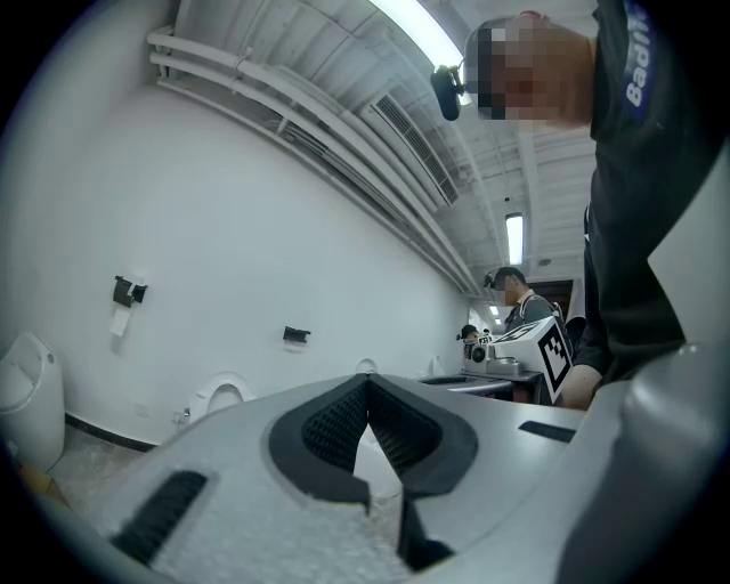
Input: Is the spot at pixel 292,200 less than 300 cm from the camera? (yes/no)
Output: Yes
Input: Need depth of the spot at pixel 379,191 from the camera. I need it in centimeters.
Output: 160.8
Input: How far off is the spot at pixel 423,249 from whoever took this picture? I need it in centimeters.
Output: 240.5
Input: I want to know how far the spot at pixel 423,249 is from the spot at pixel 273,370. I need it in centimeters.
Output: 232.6
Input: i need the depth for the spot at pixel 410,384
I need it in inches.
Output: 3.8
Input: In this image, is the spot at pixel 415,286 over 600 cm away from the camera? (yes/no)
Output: No
